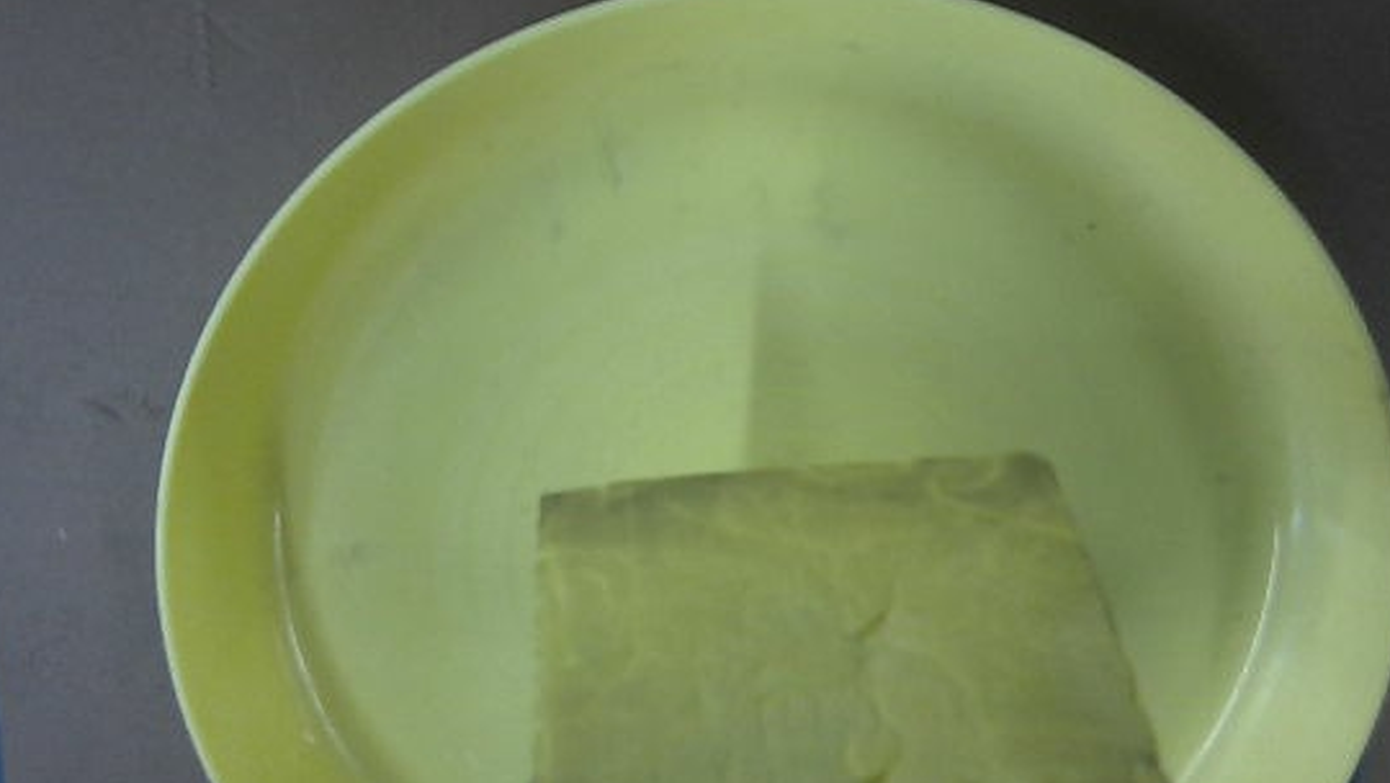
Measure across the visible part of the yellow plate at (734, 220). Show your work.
Actual size: about 17.8 cm
Edge pixels: (163, 486), (1381, 376)
Size in pixels = sqrt((1381 - 163)^2 + (486 - 376)^2) = 1223 px
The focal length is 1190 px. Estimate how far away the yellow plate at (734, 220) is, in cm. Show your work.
Distance = focal length * actual size / size in pixels = 1190 * 17.8 / 1223 = 17.3 cm
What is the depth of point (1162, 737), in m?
0.20
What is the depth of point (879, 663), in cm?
13.0
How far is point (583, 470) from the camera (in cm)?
19.4
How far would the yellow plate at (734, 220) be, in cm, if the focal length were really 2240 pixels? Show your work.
Distance = focal length * actual size / size in pixels = 2240 * 17.8 / 1223 = 32.6 cm
